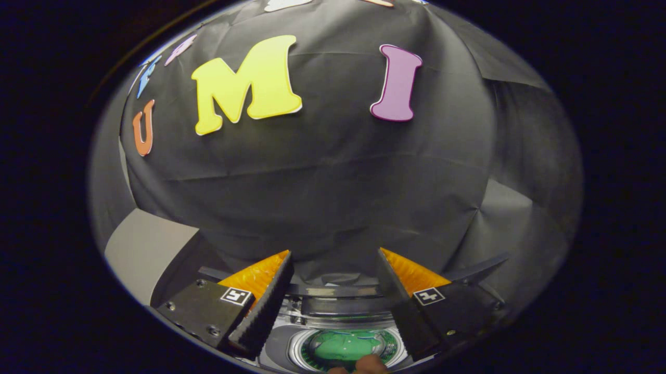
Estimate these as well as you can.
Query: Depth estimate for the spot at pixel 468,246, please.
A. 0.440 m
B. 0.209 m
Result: A.
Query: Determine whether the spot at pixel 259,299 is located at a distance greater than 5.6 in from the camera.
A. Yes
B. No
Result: B.
